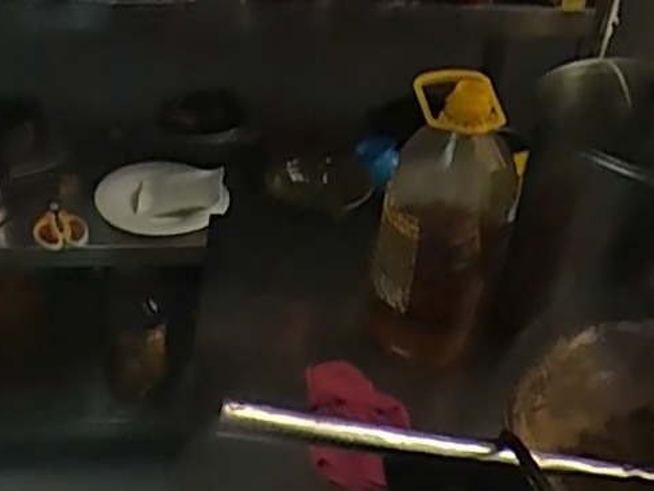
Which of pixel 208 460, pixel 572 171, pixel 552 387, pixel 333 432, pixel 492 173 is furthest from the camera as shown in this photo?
pixel 208 460

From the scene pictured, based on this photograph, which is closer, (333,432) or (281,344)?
(333,432)

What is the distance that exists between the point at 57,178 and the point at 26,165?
0.058 metres

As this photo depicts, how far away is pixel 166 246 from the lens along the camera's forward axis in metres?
1.572

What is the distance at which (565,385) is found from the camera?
0.744 metres

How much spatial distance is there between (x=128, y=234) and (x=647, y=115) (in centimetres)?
89.3

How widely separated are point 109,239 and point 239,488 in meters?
0.590

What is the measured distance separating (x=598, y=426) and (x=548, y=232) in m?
0.435

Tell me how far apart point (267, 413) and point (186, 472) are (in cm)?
135.0

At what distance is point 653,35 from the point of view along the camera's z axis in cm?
166.9

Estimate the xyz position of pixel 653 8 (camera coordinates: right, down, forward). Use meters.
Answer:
(0.624, -0.453, 1.634)

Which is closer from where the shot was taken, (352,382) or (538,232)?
(352,382)

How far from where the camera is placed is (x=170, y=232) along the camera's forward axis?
1.534 meters

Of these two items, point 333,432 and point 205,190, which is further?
point 205,190

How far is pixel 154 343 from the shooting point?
5.266ft

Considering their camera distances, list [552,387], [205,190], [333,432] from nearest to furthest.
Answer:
[333,432], [552,387], [205,190]

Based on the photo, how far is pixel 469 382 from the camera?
1.129 metres

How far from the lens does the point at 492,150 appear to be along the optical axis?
3.203 feet

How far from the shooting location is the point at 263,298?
149.3cm

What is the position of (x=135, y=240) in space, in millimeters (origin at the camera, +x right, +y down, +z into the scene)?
(-348, -9, 1534)

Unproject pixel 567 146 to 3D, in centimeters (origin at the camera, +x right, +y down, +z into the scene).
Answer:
(31.6, -13.1, 112.4)

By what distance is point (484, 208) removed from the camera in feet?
3.222

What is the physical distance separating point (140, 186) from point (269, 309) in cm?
32.4
